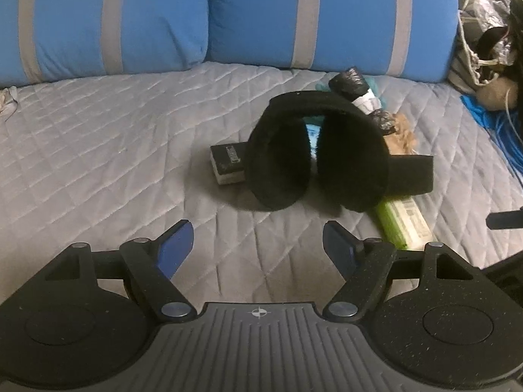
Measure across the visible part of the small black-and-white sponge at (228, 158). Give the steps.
Real span ≈ 5.0 cm
Edge pixels: (227, 143), (230, 184)
Span in pixels = sqrt((230 - 227)^2 + (184 - 143)^2) = 41 px
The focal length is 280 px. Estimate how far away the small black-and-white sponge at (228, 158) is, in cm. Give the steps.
Distance from the camera = focal length * real span / span in pixels = 280 * 5.0 / 41 = 34.1 cm
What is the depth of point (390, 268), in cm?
7.7
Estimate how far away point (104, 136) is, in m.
0.367
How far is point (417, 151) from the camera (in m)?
0.387
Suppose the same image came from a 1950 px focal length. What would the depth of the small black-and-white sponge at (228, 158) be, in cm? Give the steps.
Distance from the camera = focal length * real span / span in pixels = 1950 * 5.0 / 41 = 237.8 cm
